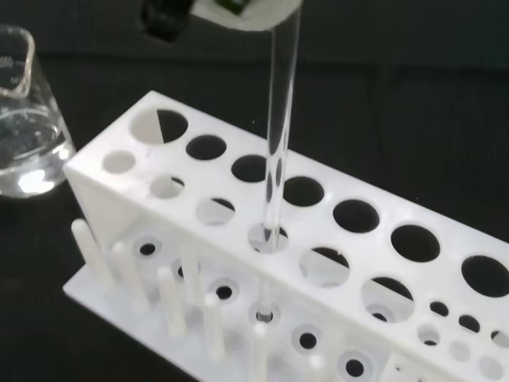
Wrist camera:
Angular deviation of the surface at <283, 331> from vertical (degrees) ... 89 deg
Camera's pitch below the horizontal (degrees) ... 51 deg
